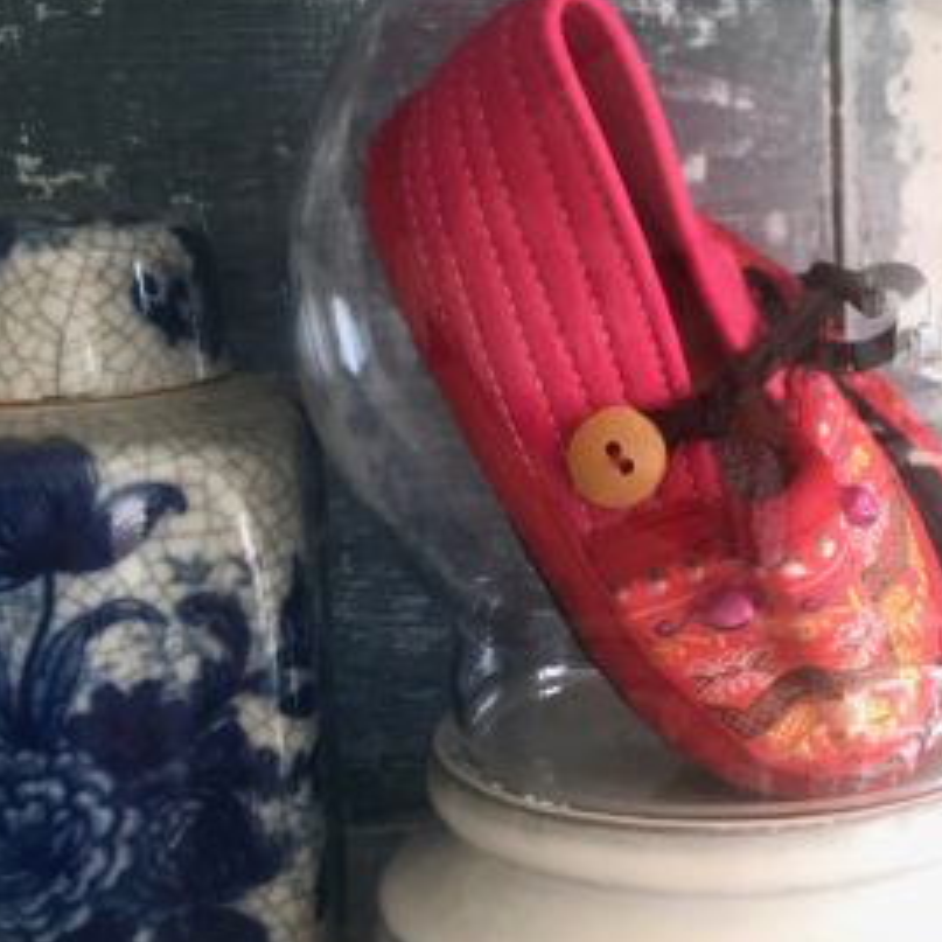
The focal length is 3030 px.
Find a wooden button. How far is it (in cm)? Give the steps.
Position in the image: (618, 456)
Opposite edges: (600, 506), (635, 407)
Apparent span = √((635 - 600)² + (506 - 407)²) = 105 px
Real span ≈ 1.3 cm
Depth = focal length · real span / apparent span = 3030 · 1.3 / 105 = 37.5 cm
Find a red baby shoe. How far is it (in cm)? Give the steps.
Position in the image: (674, 418)
Opposite edges: (449, 61), (905, 775)
Apparent span = √((905 - 449)² + (775 - 61)²) = 847 px
Real span ≈ 11.3 cm
Depth = focal length · real span / apparent span = 3030 · 11.3 / 847 = 40.4 cm
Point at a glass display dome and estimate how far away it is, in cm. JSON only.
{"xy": [737, 313], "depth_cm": 40.8}
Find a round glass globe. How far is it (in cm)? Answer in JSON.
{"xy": [800, 152], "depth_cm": 48.6}
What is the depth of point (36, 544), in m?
0.410
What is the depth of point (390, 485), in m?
0.444
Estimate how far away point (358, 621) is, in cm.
51.1
